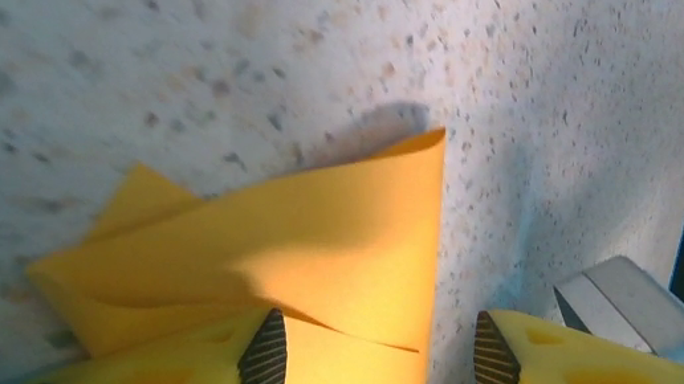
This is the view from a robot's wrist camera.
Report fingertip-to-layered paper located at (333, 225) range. 0.022 metres
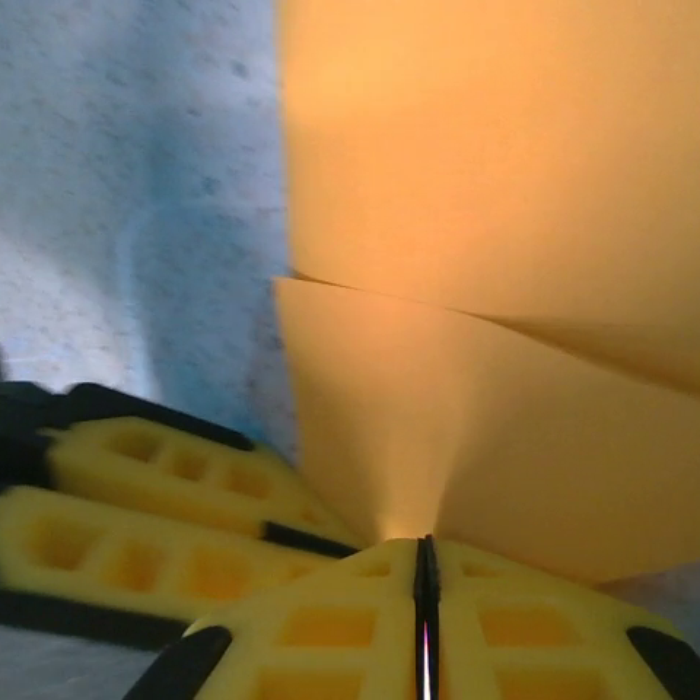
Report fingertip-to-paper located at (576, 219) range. 0.059 metres
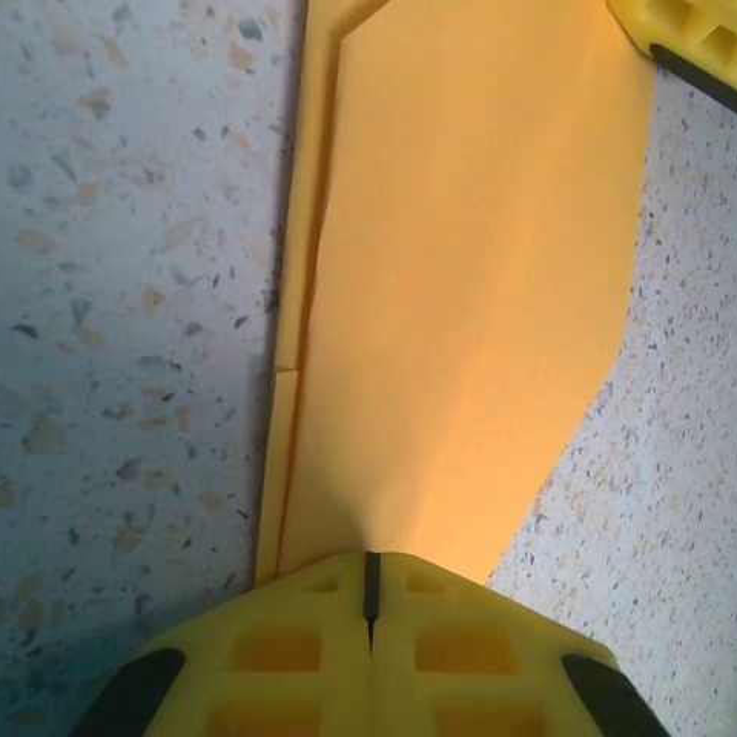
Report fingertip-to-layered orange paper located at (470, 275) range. 0.053 metres
